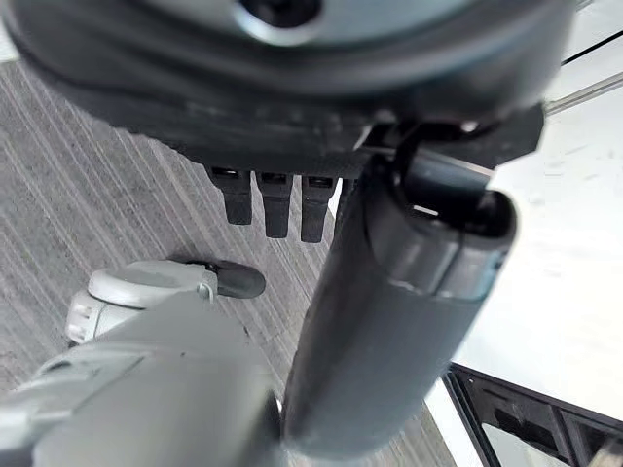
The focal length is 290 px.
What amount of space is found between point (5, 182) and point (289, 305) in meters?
0.53

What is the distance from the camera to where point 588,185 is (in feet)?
0.85

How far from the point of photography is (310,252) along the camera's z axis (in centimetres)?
66.7

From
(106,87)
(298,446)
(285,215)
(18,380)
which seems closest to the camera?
(106,87)

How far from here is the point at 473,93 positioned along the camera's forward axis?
4.5 cm

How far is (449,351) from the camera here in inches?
2.41

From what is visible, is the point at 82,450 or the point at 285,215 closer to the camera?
the point at 82,450

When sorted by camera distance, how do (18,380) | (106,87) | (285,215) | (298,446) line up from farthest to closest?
(18,380)
(285,215)
(298,446)
(106,87)

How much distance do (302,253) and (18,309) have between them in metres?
0.50

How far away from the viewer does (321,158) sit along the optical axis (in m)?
0.08

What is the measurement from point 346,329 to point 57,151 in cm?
65.3

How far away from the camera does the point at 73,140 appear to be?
503mm

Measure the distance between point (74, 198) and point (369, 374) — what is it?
0.63m

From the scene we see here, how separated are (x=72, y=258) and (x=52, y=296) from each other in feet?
0.24

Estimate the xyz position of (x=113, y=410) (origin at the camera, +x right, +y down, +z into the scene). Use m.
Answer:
(-0.069, 0.053, 0.095)

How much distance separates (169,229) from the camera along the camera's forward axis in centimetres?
56.1

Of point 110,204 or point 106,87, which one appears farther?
point 110,204

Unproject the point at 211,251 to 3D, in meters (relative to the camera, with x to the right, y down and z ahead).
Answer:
(-0.229, 0.013, 0.590)

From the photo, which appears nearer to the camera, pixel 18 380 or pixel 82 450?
pixel 82 450

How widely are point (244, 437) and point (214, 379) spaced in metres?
0.03

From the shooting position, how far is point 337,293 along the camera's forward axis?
2.37 inches

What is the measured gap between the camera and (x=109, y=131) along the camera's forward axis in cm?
52.2

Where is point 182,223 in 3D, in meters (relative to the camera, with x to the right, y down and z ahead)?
(-0.277, -0.042, 0.569)
